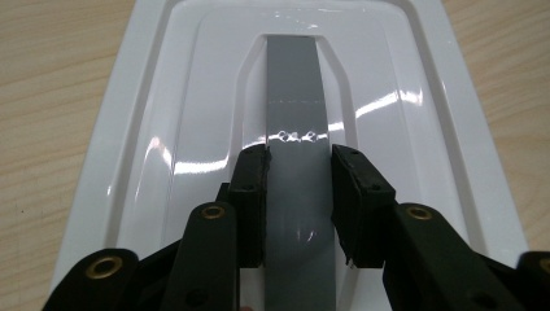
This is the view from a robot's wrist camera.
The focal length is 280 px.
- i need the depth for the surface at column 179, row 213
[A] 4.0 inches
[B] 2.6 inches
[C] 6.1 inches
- [A]
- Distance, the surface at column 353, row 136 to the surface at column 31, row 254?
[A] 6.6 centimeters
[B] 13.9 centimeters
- [B]
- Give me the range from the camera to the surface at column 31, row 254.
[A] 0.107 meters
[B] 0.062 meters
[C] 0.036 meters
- [A]
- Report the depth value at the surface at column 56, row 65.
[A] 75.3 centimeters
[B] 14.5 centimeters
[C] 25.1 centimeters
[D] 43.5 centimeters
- [B]
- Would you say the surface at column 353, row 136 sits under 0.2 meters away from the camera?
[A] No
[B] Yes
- [B]
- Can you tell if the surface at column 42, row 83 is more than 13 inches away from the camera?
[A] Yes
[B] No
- [B]
